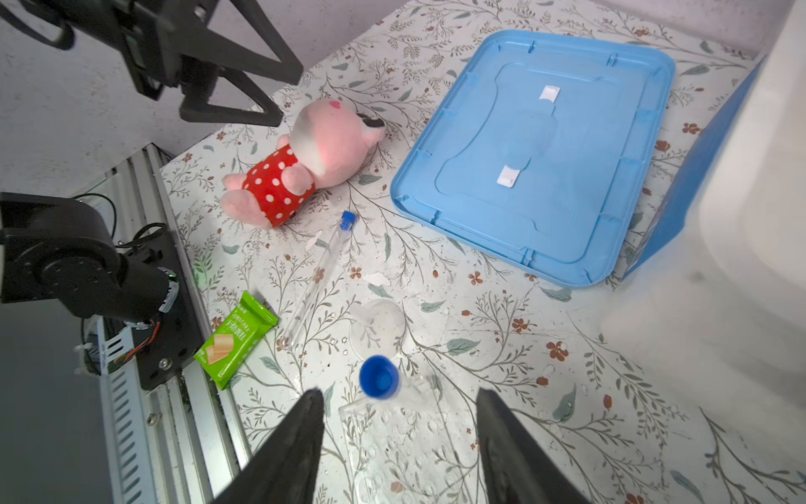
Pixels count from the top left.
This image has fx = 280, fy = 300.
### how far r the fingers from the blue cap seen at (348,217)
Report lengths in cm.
approx 26.7 centimeters

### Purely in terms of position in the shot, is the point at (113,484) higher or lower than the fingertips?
In the shot, the point at (113,484) appears lower than the fingertips.

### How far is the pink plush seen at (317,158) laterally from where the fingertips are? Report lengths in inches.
3.5 inches to the left.

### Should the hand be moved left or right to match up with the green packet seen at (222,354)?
That's left.

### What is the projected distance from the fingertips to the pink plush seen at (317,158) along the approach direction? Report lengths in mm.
Close to 258 millimeters.

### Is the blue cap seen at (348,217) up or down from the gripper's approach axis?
For pointing at the blue cap seen at (348,217), the required vertical shift in the tool frame is down.

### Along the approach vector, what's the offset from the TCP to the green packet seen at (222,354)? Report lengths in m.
Still 0.155 meters.

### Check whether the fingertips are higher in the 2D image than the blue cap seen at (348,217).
No.

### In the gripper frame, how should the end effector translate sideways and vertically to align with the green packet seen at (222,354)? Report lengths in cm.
Move 18.4 centimeters to the left and 14.0 centimeters down.

